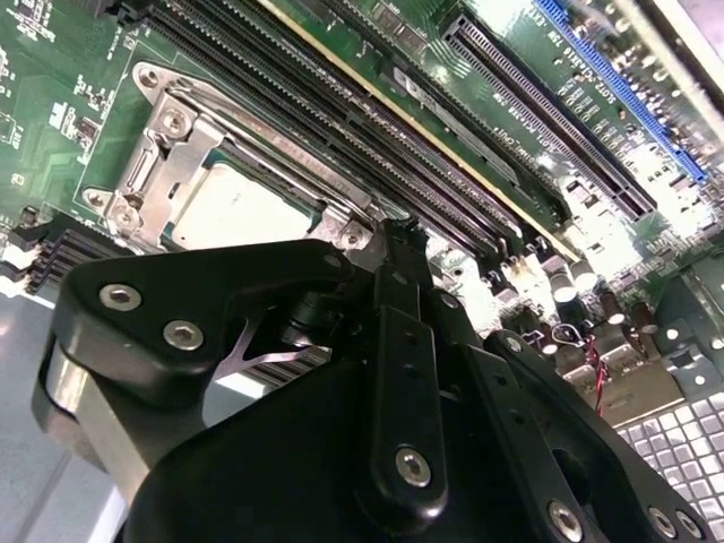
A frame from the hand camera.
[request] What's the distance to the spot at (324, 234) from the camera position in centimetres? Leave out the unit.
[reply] 16.1
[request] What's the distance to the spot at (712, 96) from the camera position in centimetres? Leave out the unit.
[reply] 6.2
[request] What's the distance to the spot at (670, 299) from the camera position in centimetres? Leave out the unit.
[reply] 17.7
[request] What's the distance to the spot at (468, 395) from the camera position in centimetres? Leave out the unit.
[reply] 9.0
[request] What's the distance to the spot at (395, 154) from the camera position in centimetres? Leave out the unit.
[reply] 14.3
